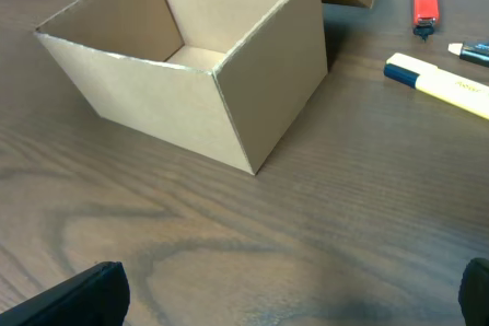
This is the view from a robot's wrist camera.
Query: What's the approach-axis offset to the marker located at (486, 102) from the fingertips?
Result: 0.191 metres
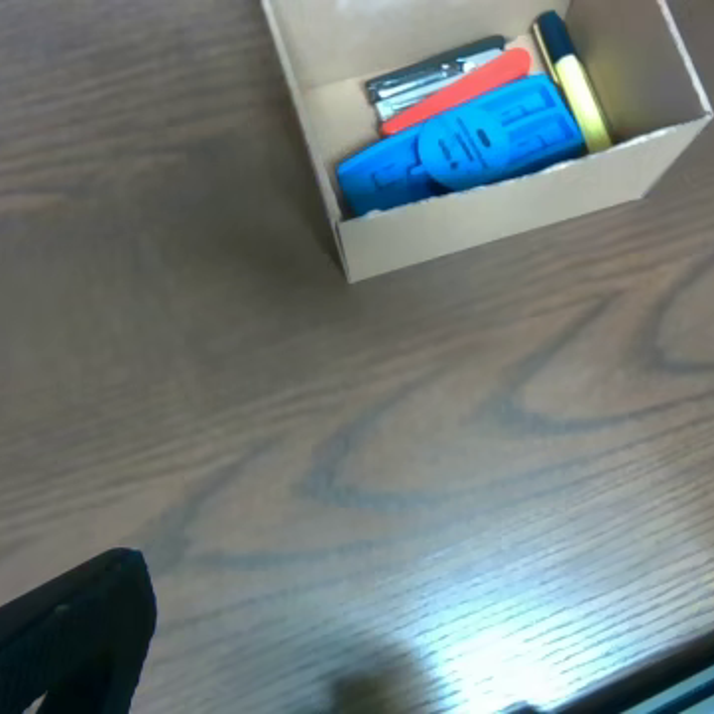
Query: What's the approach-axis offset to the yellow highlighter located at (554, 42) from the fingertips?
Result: 0.373 metres
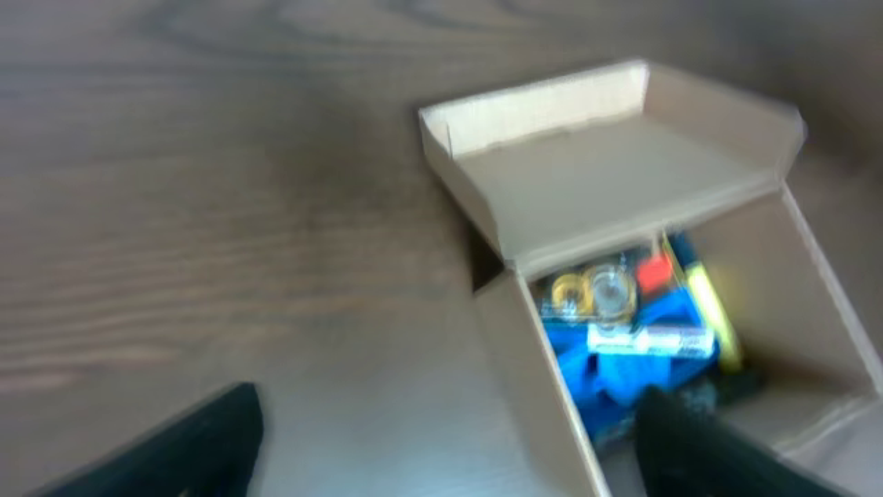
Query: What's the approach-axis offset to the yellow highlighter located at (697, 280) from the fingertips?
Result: 0.230 metres
